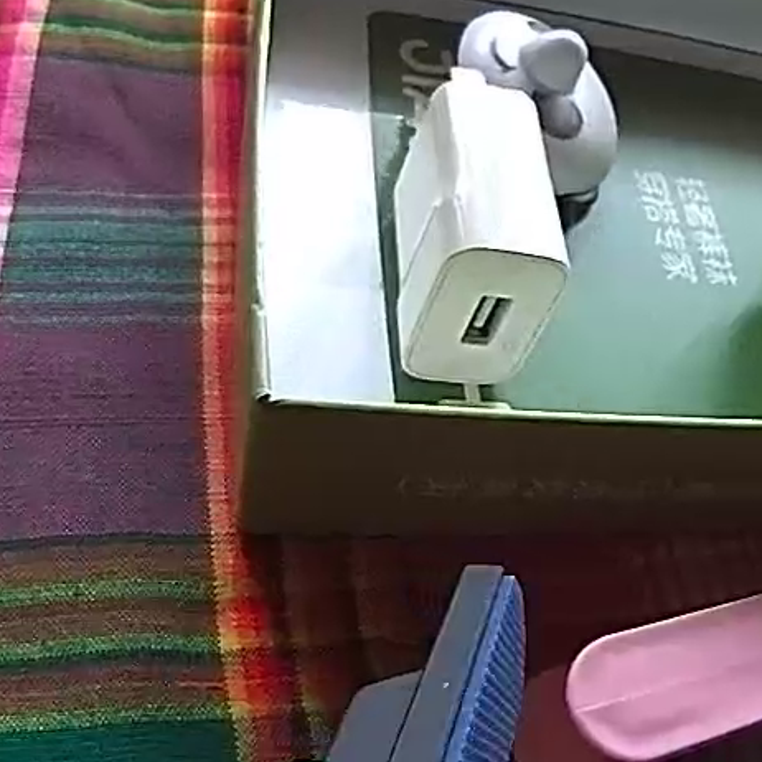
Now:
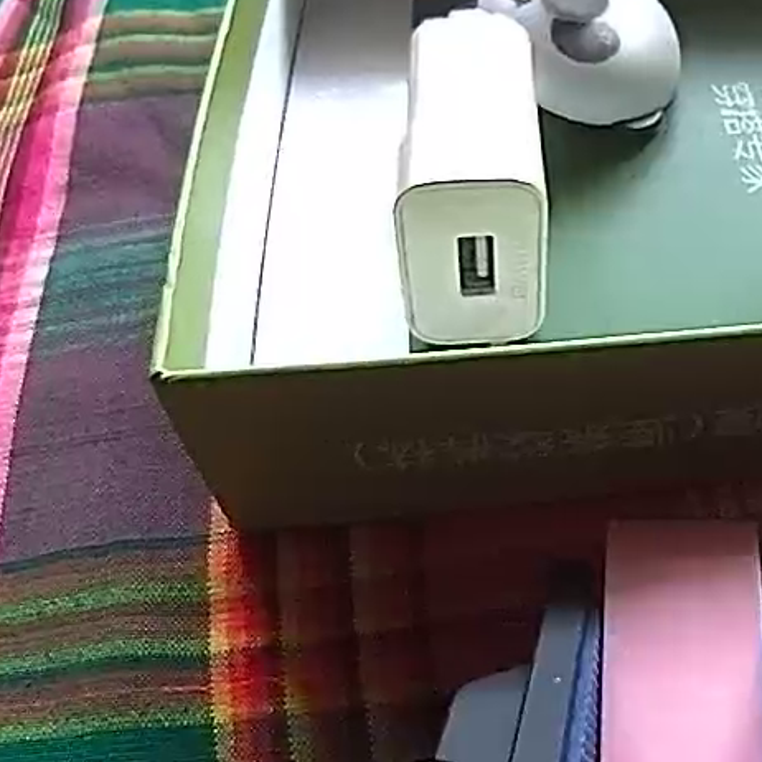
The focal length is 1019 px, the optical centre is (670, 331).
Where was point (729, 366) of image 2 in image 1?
[723, 449]
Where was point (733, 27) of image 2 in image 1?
[649, 115]
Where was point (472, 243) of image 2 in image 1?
[487, 301]
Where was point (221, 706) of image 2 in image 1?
[239, 703]
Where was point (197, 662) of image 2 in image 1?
[209, 659]
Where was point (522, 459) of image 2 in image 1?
[529, 500]
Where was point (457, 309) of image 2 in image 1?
[453, 353]
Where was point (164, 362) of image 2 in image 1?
[268, 384]
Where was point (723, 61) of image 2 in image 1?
[642, 148]
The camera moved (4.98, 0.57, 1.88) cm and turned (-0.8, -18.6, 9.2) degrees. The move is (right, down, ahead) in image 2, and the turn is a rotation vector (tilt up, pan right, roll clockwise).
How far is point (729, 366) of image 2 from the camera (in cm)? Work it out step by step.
In image 1: (723, 449)
Lens distortion: small
With the camera's turn undone = (723, 449) rotated by (0.8, 18.6, -9.2) degrees = (1090, 404)
Shift in x = 1090 - 729 = 361 px
Pixels from centre = 1090 - 670 = 420 px
Depth = (focal length * move right - pixels from centre * move ahead) / shift = (1019 * 4.98 - 420 * 1.88) / 361 = (5074.62 - 789.6) / 361 = 4285.02 / 361 = 11.9 cm
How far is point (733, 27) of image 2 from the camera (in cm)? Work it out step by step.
In image 1: (649, 115)
Lens distortion: too large to triangulate
Depth by eye ~ 21.1 cm
